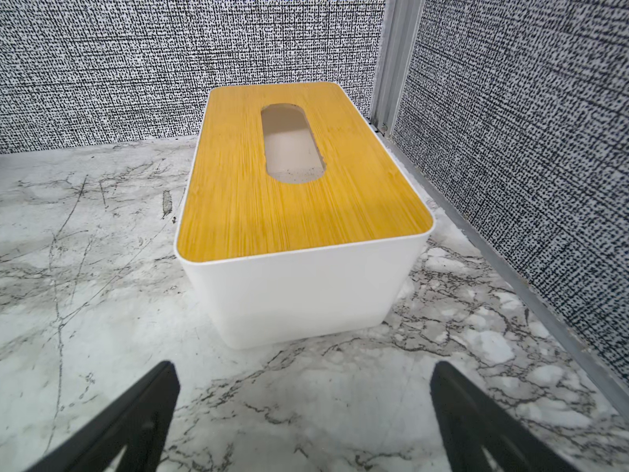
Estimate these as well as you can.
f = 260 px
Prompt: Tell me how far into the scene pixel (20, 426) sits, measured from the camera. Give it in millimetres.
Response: Roughly 149 mm.

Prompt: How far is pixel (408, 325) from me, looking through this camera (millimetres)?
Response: The depth is 203 mm.

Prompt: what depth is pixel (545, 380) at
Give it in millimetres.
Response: 181 mm or so.

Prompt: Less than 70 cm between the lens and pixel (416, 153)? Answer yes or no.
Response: Yes.

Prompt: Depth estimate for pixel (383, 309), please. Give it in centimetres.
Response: It's about 18 cm away.

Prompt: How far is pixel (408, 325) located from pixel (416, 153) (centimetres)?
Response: Straight line: 31 cm.

